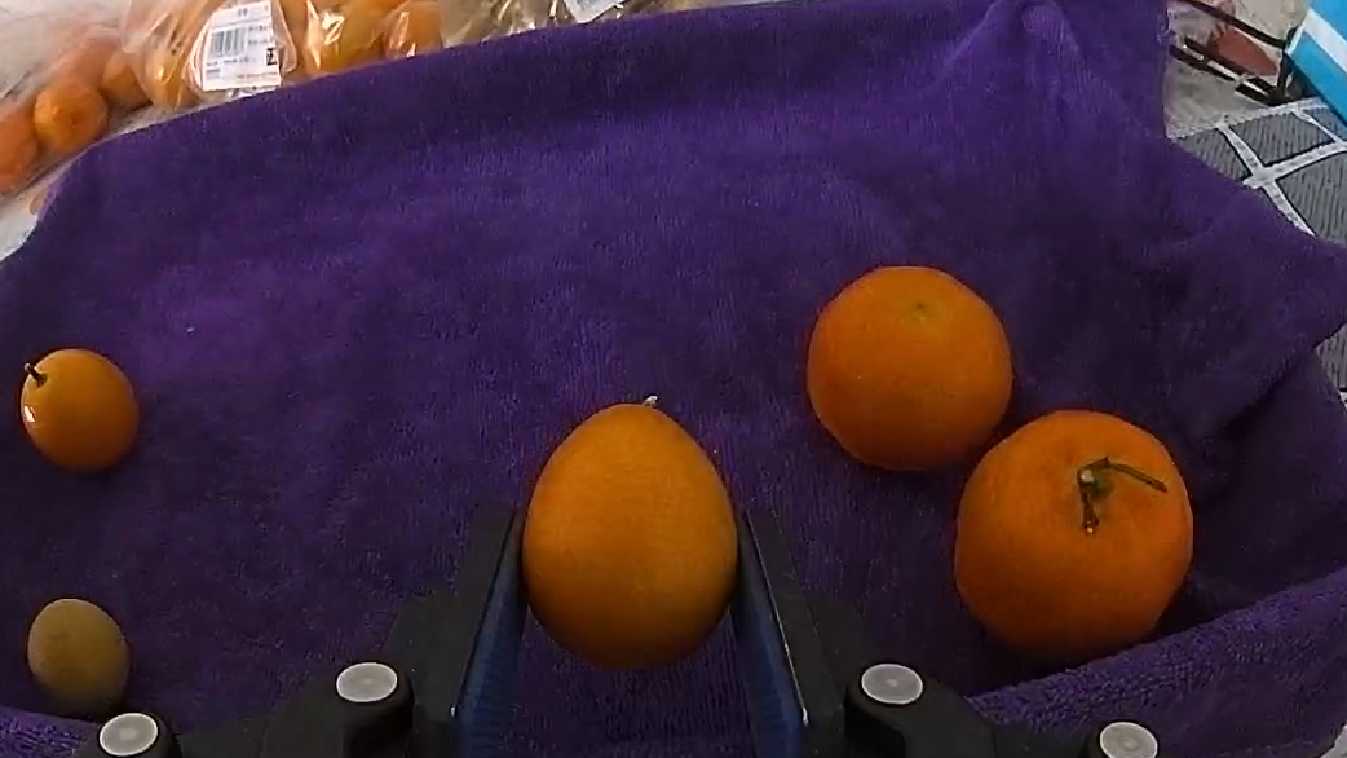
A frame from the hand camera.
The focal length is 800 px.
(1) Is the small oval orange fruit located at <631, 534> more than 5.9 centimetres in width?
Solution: No.
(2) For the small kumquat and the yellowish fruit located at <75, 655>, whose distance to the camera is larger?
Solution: the small kumquat
